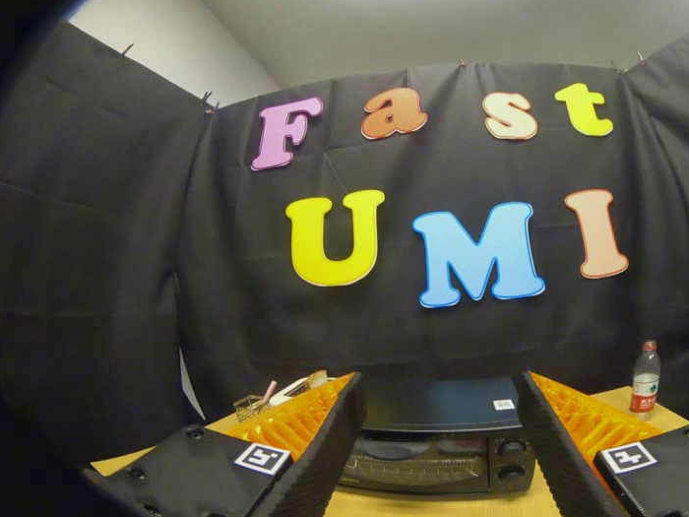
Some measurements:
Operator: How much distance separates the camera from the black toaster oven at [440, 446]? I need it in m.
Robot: 0.337 m
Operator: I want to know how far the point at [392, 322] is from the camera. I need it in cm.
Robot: 85.4 cm
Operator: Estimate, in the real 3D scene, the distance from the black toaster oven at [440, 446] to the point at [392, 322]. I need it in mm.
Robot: 525 mm
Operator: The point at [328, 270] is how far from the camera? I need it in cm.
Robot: 93.7 cm
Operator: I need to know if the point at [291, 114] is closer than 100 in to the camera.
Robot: yes
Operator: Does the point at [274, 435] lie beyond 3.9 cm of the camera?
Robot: yes
